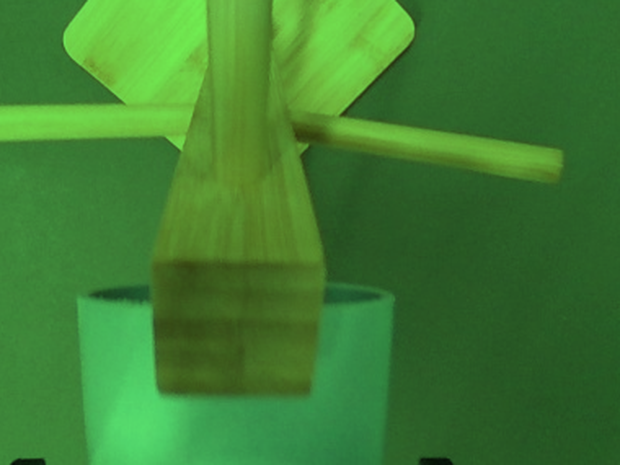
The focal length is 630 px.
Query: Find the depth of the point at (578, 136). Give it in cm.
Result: 45.1
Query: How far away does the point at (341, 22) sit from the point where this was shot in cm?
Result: 39.7
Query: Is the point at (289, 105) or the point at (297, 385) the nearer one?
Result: point at (297, 385)
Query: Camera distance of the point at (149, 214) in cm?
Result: 44.8
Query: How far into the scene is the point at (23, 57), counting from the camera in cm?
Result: 39.6
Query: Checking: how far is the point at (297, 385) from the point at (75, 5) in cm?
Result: 36.1
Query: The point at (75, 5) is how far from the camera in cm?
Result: 38.6
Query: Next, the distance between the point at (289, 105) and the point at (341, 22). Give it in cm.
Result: 6.0
